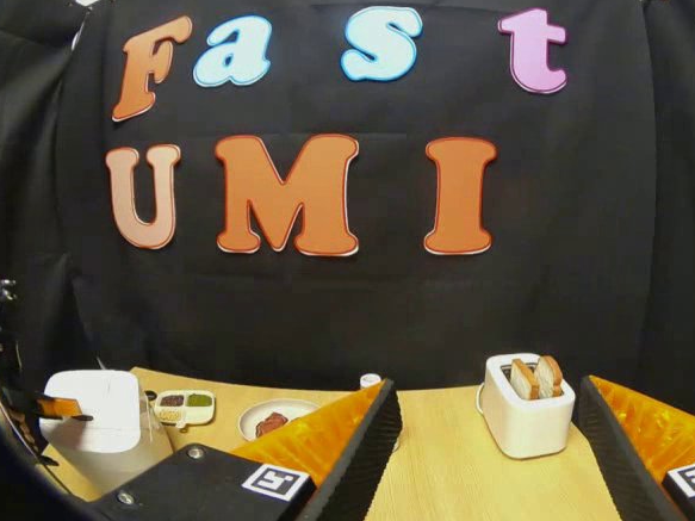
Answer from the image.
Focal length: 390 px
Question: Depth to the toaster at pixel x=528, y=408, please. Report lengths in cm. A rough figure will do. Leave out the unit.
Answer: 48

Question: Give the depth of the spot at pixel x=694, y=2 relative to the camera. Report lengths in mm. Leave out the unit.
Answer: 452

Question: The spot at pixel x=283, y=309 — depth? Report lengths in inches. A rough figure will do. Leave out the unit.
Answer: 36

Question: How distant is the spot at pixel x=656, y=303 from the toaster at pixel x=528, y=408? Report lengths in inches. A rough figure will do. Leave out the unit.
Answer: 24

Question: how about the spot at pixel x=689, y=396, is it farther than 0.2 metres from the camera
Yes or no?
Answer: yes

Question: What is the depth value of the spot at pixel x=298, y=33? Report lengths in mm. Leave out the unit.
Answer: 760

